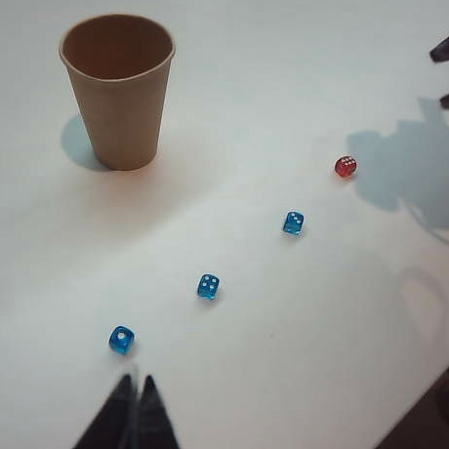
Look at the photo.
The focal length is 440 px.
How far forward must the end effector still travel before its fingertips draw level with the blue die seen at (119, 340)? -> 125 mm
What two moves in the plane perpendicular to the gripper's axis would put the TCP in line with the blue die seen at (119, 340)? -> left: 26 mm; down: 108 mm
